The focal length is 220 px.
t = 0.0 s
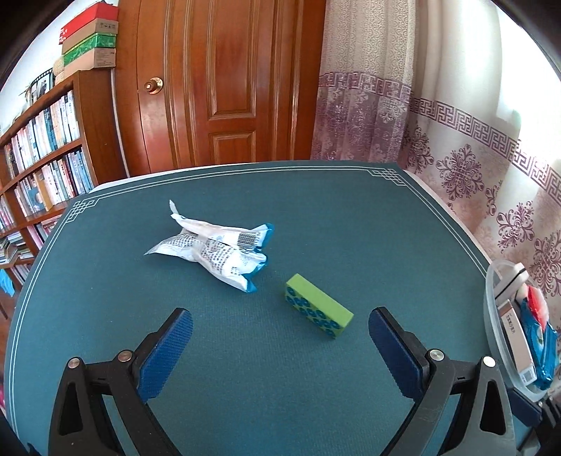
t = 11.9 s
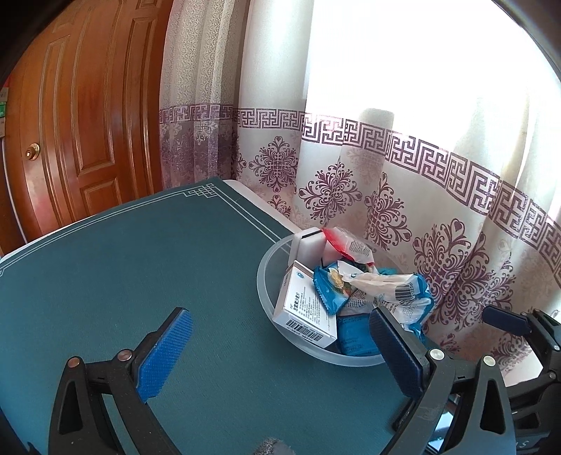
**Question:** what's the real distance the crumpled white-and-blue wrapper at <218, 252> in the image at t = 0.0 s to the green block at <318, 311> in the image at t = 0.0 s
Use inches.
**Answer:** 3.7 inches

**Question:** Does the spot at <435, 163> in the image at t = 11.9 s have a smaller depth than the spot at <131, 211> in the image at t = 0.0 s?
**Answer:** yes

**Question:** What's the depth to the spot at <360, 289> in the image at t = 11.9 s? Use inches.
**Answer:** 8.5 inches

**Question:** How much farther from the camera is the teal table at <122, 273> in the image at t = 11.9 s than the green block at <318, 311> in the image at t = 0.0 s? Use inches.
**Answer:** 3.8 inches

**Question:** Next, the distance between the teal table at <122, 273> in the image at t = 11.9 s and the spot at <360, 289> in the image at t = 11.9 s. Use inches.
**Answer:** 12.6 inches

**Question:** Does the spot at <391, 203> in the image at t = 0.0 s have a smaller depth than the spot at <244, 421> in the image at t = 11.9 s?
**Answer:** no

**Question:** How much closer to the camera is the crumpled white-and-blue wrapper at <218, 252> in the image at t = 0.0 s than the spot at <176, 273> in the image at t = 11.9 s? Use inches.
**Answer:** 4.1 inches

